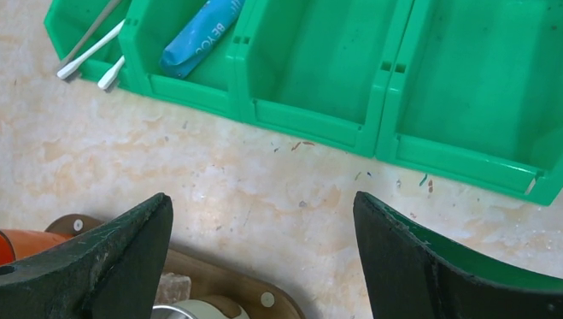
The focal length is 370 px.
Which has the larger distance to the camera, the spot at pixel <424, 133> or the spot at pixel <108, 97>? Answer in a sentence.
The spot at pixel <108, 97> is deeper.
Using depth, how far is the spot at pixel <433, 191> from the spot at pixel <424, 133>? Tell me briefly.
49 mm
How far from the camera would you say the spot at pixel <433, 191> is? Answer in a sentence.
It's 304 mm away.
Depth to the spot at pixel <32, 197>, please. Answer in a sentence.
It's about 441 mm away.
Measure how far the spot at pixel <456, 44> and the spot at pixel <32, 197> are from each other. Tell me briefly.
About 494 mm.
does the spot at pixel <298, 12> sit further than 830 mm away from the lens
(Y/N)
N.
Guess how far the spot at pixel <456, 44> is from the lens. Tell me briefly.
Depth: 319 mm.
